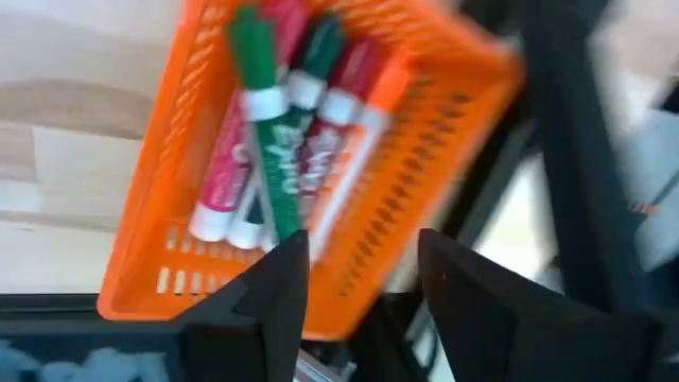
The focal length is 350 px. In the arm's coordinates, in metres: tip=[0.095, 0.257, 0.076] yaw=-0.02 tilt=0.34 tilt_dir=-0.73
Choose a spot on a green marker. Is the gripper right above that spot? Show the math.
Green marker: at (258, 37)
Where the gripper would land: (324, 154)
Offset right in the picture ≈ -0.025 m
Offset up in the picture ≈ 0.054 m
Picture right, in the arm's axes = (cos(yaw), sin(yaw)) = (cos(-0.02), sin(-0.02)) = (1.000, -0.020)
Picture up, in the arm's axes = (-sin(yaw), cos(yaw)) = (0.020, 1.000)
Move = offset right × picture right + offset up × picture up = -0.025 × (1.000, -0.020) + 0.054 × (0.020, 1.000) = (-0.024, 0.054) m
Target = tip + move = (0.095, 0.257) + (-0.024, 0.054) = (0.071, 0.311) m
Length of the move = √((-0.024)² + 0.054²) = 0.059 m
Lined up (within 0.02 m)? 0.059 ≥ 0.02, so no
